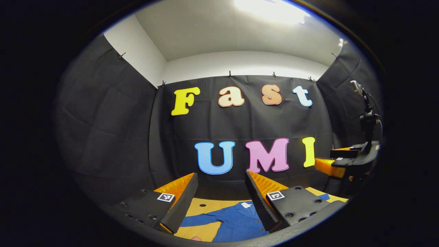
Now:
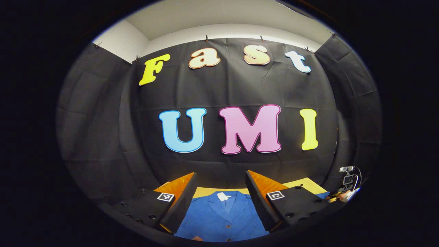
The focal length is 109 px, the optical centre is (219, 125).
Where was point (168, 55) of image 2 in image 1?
[197, 89]
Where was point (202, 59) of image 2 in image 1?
[229, 98]
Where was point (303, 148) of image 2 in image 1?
[304, 166]
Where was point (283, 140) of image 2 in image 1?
[290, 162]
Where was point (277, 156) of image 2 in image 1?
[286, 173]
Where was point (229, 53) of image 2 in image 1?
[251, 92]
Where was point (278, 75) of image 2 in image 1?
[287, 112]
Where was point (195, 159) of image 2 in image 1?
[224, 179]
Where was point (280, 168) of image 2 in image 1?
[288, 181]
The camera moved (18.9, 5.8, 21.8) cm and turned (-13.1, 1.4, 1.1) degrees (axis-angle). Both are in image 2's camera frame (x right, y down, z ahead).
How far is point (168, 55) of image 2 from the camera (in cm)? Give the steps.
Match in image 1: (197, 89)
Lens distortion: too large to triangulate
Estimated depth ~ 68.5 cm
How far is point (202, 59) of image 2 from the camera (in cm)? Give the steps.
Match in image 1: (229, 98)
Lens distortion: too large to triangulate
Estimated depth ~ 67.4 cm
